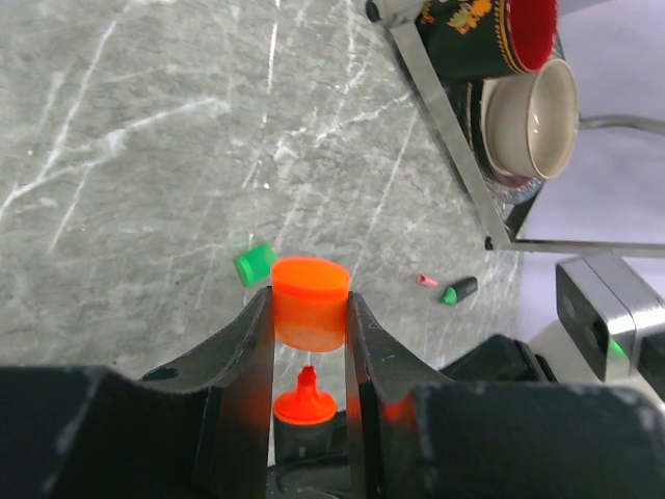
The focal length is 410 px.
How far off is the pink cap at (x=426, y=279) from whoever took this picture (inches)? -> Approximately 20.5 in.
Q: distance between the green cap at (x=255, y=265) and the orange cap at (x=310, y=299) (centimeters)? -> Approximately 20.2 cm.
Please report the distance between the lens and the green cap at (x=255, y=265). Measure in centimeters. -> Approximately 33.0 cm.
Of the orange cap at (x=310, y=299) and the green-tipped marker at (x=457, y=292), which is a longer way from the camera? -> The green-tipped marker.
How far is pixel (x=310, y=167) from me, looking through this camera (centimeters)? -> Approximately 37.9 cm.
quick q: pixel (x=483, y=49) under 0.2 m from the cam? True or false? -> False.
